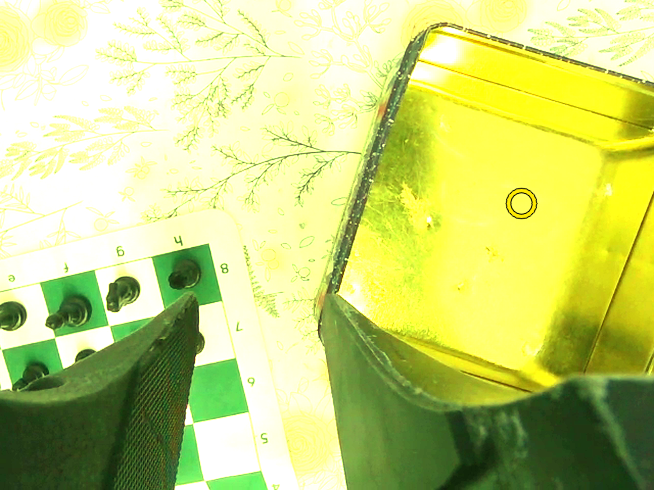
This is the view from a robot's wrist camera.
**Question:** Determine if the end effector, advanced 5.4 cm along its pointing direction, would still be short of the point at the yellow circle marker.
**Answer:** Yes.

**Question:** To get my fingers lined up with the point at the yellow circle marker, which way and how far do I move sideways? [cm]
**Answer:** 15.3 cm to the right.

